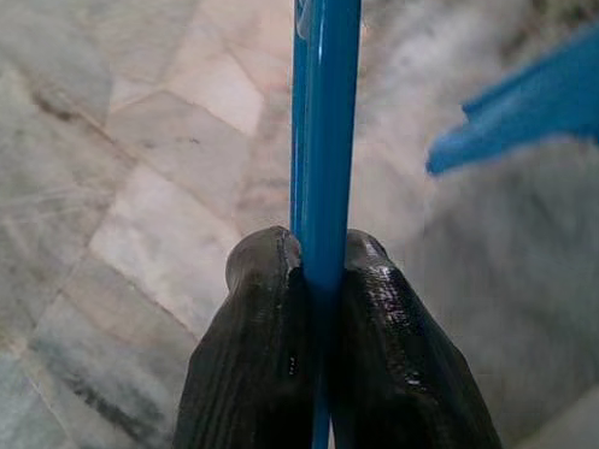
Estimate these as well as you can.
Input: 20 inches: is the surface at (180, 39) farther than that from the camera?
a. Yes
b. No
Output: a
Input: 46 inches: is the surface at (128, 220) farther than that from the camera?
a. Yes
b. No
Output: b
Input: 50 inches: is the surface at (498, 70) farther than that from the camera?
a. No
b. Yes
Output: a
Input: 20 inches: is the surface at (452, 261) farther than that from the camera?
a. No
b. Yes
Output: b
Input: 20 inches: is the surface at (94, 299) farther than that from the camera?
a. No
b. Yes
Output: b
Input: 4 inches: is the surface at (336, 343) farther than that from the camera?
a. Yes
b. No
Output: b
